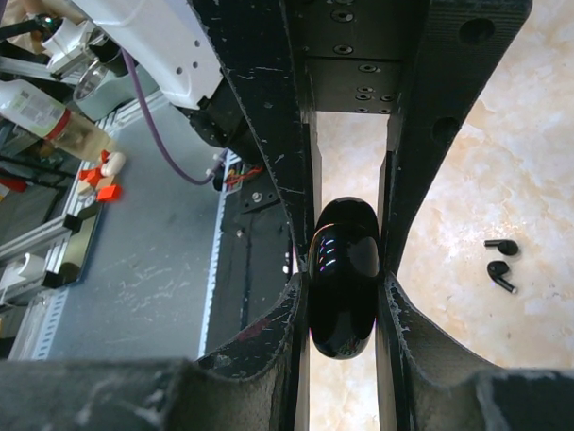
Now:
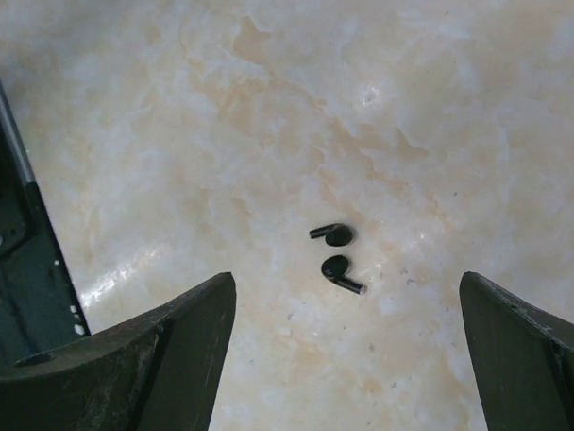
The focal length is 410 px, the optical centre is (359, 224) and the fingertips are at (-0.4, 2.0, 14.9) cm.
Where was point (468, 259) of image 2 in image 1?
out of view
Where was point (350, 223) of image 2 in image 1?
[518, 242]
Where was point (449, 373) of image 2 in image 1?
[571, 371]
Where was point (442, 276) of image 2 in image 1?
out of view
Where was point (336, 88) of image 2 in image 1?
[533, 153]
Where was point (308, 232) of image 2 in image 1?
[483, 241]
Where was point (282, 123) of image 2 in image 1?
[485, 168]
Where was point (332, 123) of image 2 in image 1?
[524, 175]
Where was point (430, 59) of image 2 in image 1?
out of view
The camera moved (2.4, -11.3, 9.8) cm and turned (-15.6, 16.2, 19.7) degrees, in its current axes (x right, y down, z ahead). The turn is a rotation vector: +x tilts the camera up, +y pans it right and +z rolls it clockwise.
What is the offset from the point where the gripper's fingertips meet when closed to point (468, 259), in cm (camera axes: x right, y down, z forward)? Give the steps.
In image 1: out of view, so can't triangulate
Depth: about 24.9 cm
Right of the camera = (x - centre x) * depth / focal length = (468 - 359) * 24.9 / 410 = 6.6 cm
Down from the camera = (y - centre y) * depth / focal length = (259 - 224) * 24.9 / 410 = 2.1 cm
Offset = (right, down, depth) - fingertips = (6.6, 2.1, 24.9) - (-0.4, 2.0, 14.9) = (7.0, 0.1, 10.0) cm
If I closed now, would that point be between the fingertips? no
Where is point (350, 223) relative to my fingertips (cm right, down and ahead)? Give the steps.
In image 1: (518, 242)
Lens distortion: small
With the camera's turn undone = (518, 242) rotated by (15.6, -16.2, -19.7) degrees = (378, 98)
Disparity in y = 98 - 223 = -125 px
Pixels from centre = 98 - 224 = -126 px
Depth = (focal length * move down - pixels from centre * move ahead) / disparity = (410 * (-11.3) - (-126) * 9.8) / (-125) = (-4633 - (-1234.8)) / (-125) = -3398.2 / (-125) = 27.2 cm
Right of the camera = (x - centre x) * depth / focal length = (350 - 359) * 27.2 / 410 = -0.6 cm
Down from the camera = (y - centre y) * depth / focal length = (223 - 224) * 27.2 / 410 = -0.1 cm
Offset = (right, down, depth) - fingertips = (-0.6, -0.1, 27.2) - (-0.4, 2.0, 14.9) = (-0.2, -2.1, 12.3) cm
If I closed now, would that point be between the fingertips? no
